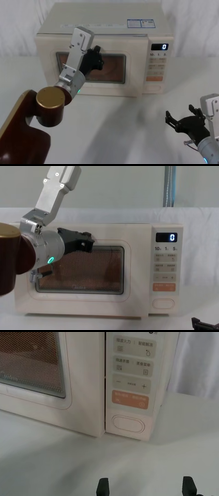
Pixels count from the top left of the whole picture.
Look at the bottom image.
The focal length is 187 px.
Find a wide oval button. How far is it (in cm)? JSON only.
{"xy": [128, 423], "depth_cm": 32.0}
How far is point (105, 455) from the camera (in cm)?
31.3
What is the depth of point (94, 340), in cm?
25.8
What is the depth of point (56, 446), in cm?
31.8
